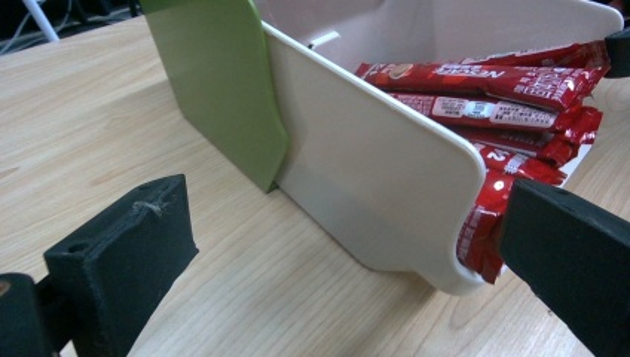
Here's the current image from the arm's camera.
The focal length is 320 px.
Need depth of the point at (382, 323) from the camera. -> About 166 mm
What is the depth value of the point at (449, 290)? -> About 135 mm
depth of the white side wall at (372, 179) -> About 117 mm
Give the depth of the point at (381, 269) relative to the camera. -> About 172 mm
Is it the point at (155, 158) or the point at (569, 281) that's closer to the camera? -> The point at (569, 281)
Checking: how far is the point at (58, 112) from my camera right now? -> About 277 mm
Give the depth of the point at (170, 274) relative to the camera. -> About 76 mm
